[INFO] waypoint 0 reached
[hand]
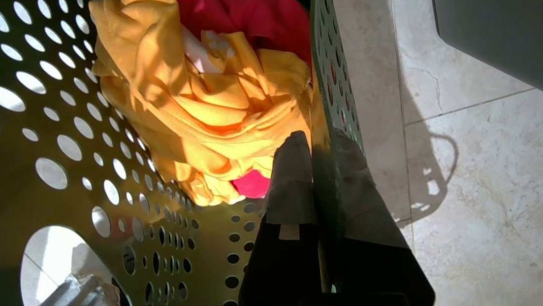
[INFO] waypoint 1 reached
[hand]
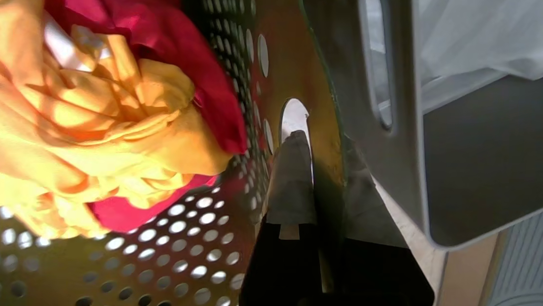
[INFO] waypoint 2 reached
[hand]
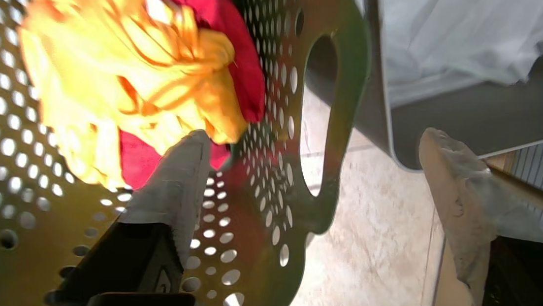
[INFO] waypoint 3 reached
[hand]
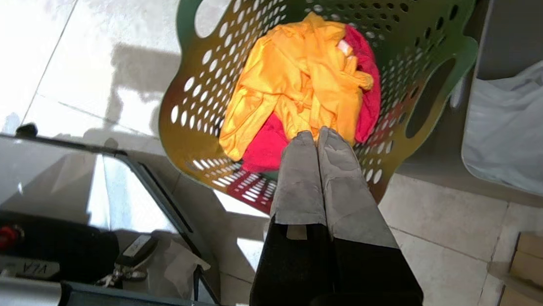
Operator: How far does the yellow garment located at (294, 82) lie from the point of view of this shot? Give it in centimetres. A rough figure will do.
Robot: Around 52 cm.
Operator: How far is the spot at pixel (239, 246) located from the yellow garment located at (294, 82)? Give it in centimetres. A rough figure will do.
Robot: Around 35 cm.
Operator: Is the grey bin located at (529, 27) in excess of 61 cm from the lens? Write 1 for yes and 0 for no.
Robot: 0
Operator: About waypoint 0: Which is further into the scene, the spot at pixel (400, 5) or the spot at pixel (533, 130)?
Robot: The spot at pixel (533, 130).
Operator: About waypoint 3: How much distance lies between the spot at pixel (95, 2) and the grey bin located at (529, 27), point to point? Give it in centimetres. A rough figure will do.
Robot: Around 81 cm.
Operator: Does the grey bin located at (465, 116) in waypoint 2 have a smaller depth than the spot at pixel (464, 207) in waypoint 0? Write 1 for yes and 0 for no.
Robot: 1
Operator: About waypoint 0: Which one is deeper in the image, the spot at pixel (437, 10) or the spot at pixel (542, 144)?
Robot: The spot at pixel (542, 144).
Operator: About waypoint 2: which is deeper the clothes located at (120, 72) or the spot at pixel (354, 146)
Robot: The spot at pixel (354, 146).
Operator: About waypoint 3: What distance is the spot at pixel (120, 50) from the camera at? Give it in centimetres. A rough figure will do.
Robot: Around 70 cm.
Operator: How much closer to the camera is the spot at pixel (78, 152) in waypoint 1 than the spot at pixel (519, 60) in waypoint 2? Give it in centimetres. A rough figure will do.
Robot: 12 cm.
